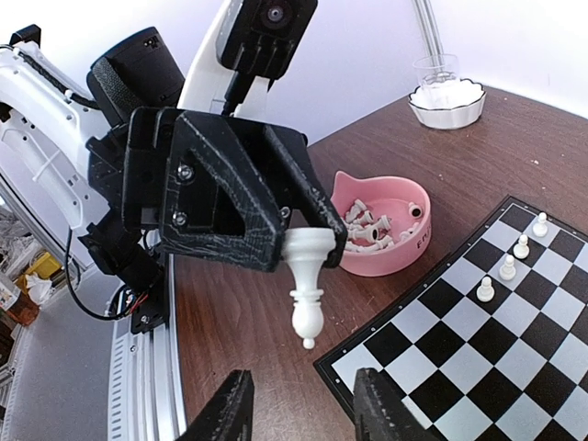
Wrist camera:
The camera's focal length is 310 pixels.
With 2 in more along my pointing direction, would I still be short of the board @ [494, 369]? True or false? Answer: True.
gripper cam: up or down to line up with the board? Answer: down
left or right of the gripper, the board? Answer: right
